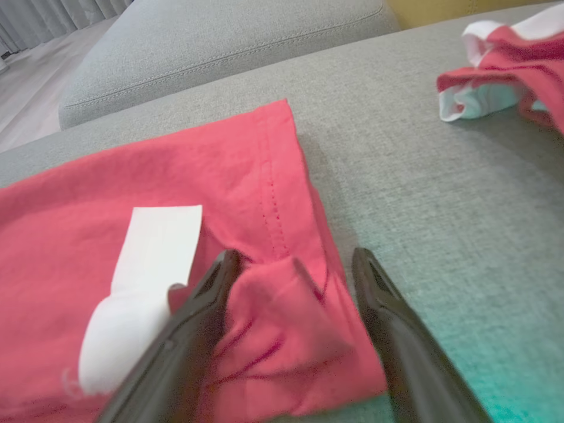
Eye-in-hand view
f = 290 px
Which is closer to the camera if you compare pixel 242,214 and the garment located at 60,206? Should be pixel 242,214.
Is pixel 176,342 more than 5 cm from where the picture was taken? Yes.
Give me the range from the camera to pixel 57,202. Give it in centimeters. It's about 13 cm away.
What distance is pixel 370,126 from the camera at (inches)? Somewhere near 6 in.
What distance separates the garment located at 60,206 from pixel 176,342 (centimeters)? Estimated: 10 cm.
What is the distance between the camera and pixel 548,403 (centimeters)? Estimated at 6 cm.
